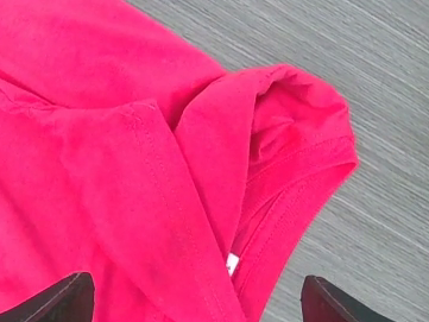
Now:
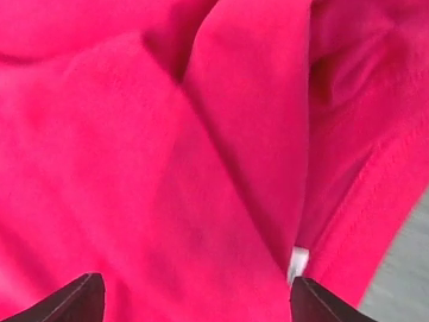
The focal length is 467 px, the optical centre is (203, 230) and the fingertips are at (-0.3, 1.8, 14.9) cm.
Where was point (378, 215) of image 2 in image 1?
[283, 234]
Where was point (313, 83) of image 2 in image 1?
[250, 145]
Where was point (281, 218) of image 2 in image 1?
[224, 229]
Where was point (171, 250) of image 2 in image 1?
[152, 243]
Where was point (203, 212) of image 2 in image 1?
[178, 217]
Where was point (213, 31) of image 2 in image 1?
[196, 107]
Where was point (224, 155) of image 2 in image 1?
[196, 183]
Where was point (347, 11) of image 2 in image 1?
[269, 110]
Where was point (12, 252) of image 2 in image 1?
[30, 238]
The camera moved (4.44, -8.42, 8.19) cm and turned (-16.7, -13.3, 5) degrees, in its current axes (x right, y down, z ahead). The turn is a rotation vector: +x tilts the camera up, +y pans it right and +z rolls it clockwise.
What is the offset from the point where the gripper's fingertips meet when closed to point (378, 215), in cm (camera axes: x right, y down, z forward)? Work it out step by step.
Match in image 1: (283, 234)
Lens distortion: small
Without the rotation = (283, 234) rotated by (16.7, 13.3, -5) degrees = (402, 76)
Shift in y = 76 - 215 = -139 px
Pixels from centre = 76 - 230 = -154 px
Depth = (focal length · move down - pixels from centre · move ahead) / shift = (467 · (-8.42) - (-154) · 8.19) / (-139) = (-3932.14 - (-1261.26)) / (-139) = -2670.88 / (-139) = 19.2 cm
Right of the camera = (x - centre x) · depth / focal length = (378 - 203) · 19.2 / 467 = 7.2 cm
Down from the camera = (y - centre y) · depth / focal length = (215 - 230) · 19.2 / 467 = -0.6 cm
Offset = (right, down, depth) - fingertips = (7.2, -0.6, 19.2) - (-0.3, 1.8, 14.9) = (7.5, -2.4, 4.3) cm
Between the fingers? no
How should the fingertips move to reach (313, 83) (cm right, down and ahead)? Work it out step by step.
Match in image 1: (250, 145)
Lens distortion: small
Without the rotation = (250, 145) rotated by (16.7, 13.3, -5) degrees = (361, -28)
Shift in y = -28 - 83 = -111 px
Pixels from centre = -28 - 230 = -258 px
Depth = (focal length · move down - pixels from centre · move ahead) / shift = (467 · (-8.42) - (-258) · 8.19) / (-111) = (-3932.14 - (-2113.02)) / (-111) = -1819.12 / (-111) = 16.4 cm
Right of the camera = (x - centre x) · depth / focal length = (313 - 203) · 16.4 / 467 = 3.9 cm
Down from the camera = (y - centre y) · depth / focal length = (83 - 230) · 16.4 / 467 = -5.2 cm
Offset = (right, down, depth) - fingertips = (3.9, -5.2, 16.4) - (-0.3, 1.8, 14.9) = (4.2, -7.0, 1.5) cm
Between the fingers? no
